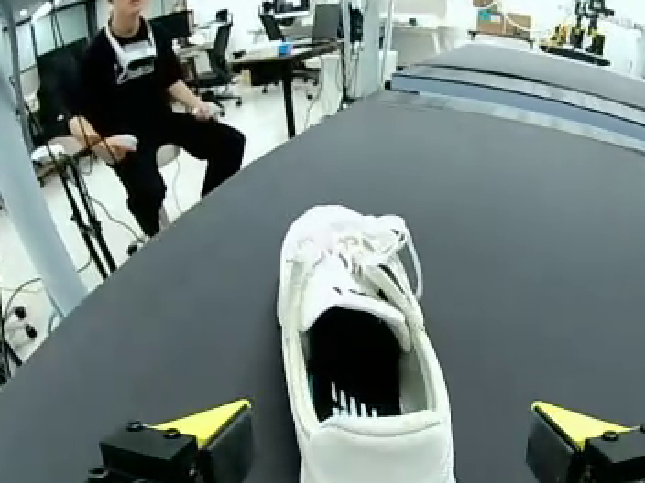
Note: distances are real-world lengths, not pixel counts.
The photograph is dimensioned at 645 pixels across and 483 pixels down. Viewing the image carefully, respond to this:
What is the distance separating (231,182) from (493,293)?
15.88 inches

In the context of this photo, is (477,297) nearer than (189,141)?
Yes

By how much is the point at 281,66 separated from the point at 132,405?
6.129 feet

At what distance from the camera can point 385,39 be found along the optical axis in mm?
1967

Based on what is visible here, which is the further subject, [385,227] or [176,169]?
[176,169]

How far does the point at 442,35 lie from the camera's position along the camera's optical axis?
3.771 metres

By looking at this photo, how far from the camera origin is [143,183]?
1397mm

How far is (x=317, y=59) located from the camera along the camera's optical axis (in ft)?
12.417

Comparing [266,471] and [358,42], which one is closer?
[266,471]

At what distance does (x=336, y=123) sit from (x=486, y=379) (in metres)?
0.616

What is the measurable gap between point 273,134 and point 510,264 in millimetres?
3026

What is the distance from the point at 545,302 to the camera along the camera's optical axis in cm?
30.5

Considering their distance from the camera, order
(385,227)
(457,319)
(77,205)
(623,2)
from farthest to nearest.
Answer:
(623,2) > (77,205) > (457,319) > (385,227)

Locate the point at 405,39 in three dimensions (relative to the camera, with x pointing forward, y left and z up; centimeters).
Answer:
(393.9, -86.1, 235.7)

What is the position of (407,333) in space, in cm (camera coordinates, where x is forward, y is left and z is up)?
(19.6, -4.5, -4.9)

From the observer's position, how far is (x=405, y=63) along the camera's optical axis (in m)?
4.079

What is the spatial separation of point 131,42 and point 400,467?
5.252 feet

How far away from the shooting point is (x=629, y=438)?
2.27 inches

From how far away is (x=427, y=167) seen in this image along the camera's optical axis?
0.550 m

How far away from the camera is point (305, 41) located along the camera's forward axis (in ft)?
7.285

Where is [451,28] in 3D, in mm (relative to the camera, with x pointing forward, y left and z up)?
(3727, -1348, 2470)

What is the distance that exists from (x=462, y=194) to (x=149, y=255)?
401 mm

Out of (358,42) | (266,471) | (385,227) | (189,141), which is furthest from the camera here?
(358,42)
